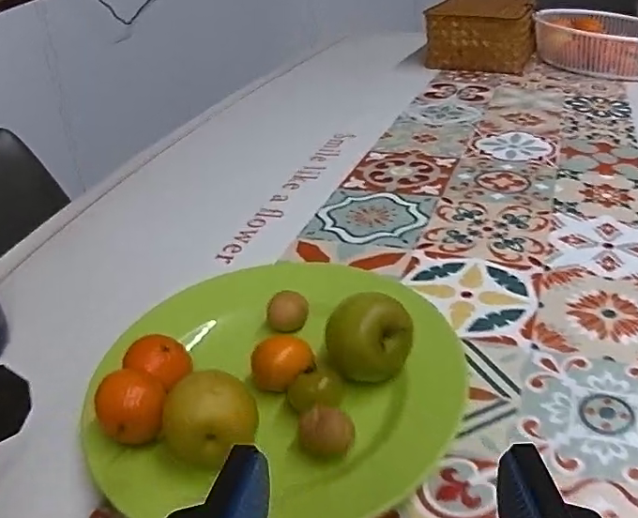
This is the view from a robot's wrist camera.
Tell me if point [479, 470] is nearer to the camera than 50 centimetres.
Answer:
yes
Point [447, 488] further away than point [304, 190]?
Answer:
no
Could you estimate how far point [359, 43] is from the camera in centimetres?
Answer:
111.1 centimetres
